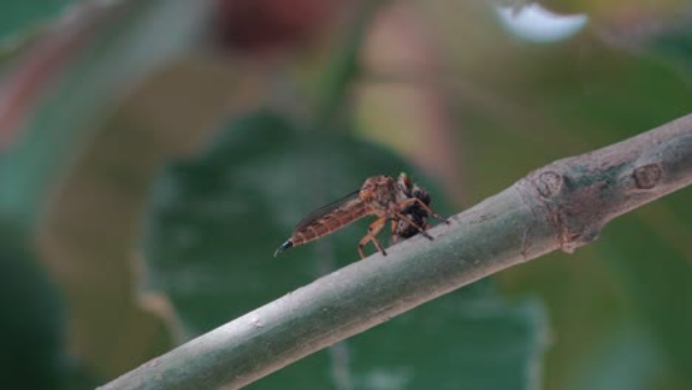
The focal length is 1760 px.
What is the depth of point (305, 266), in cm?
23.5
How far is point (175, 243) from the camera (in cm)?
23.7
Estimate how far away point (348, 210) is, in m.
0.18
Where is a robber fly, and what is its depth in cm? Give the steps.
Pixel: (376, 204)
Opposite edges: (274, 253), (429, 200)
Apparent size = √((429 - 274)² + (253 - 200)²) = 164 px
True size ≈ 1.7 cm
Distance = focal length · true size / apparent size = 1760 · 1.7 / 164 = 18.2 cm
